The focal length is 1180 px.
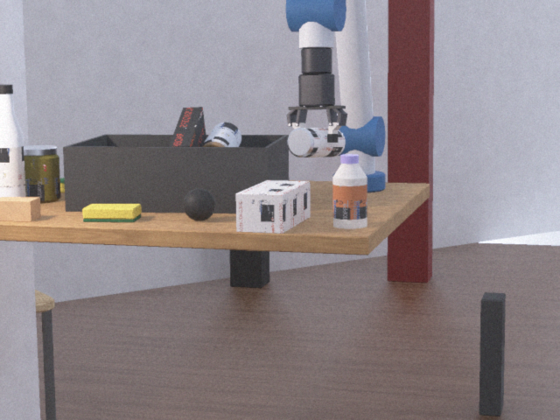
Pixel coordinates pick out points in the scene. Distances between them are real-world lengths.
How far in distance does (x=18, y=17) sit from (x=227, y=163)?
0.848 m

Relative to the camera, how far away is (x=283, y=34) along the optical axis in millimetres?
5712

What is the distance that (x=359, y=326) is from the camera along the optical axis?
15.555ft

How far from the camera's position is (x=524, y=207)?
6740mm

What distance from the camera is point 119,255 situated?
17.634 ft

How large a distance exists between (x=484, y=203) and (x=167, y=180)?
4.619m

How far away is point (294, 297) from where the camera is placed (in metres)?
5.282

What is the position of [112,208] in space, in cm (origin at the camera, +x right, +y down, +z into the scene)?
(-29.0, -0.2, 205.0)

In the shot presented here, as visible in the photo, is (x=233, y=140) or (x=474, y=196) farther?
(x=474, y=196)

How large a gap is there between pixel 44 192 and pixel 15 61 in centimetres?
53.3

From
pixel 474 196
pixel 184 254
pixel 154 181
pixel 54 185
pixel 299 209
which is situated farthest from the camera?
pixel 474 196

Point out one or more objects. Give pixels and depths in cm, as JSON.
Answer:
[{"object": "bottle", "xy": [349, 194], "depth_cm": 195.2}, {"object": "can", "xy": [314, 143], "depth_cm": 208.5}]

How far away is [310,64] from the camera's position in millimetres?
2118

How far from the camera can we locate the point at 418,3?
210.77 inches

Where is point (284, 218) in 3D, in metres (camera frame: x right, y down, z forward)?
(0.008, 0.014, 1.928)

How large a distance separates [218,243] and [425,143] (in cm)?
359.2

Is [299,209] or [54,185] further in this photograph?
[54,185]

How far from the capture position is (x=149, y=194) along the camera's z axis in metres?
2.154
